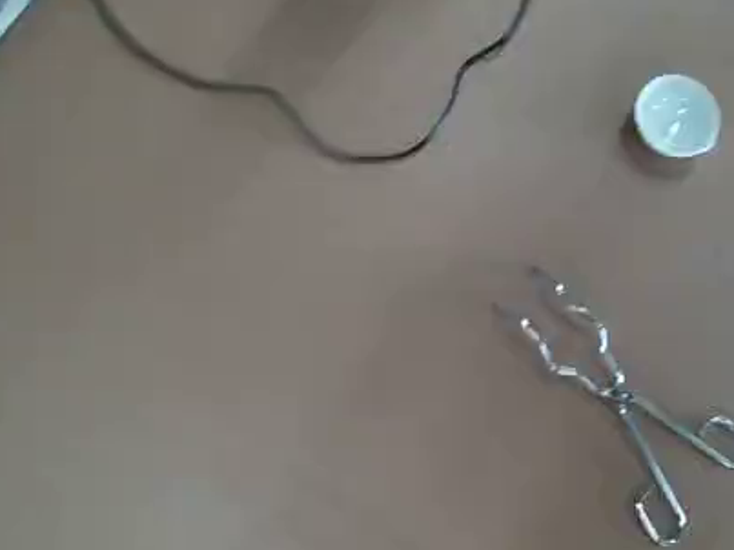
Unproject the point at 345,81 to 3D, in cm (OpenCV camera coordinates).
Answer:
(-1.5, -14.5, 55.3)

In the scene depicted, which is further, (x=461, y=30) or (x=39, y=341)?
(x=461, y=30)

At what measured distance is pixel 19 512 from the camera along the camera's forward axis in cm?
49.4

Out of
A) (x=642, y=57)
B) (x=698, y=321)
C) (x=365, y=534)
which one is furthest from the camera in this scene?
(x=642, y=57)

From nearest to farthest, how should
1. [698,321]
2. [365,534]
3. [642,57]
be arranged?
[365,534] → [698,321] → [642,57]

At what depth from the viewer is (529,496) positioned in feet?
1.651

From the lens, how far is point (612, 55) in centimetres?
56.4

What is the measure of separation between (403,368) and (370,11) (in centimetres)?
27.4

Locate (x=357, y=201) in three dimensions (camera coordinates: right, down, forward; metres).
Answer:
(-0.006, -0.054, 0.537)

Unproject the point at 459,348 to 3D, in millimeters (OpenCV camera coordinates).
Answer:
(69, 55, 521)

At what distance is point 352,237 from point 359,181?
0.043 m

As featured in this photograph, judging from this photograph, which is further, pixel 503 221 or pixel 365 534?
pixel 503 221

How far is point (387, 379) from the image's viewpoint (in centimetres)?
51.5

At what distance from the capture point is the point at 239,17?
0.558m

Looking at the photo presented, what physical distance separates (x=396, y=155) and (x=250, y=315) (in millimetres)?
161

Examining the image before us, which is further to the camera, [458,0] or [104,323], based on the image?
[458,0]

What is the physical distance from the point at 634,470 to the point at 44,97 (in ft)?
1.678

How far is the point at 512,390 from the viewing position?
20.32 inches

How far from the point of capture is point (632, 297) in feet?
1.742

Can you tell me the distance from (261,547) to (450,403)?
169mm

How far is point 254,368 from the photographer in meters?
0.515

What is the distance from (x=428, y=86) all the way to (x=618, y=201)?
0.172 meters

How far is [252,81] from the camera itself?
55.1 centimetres
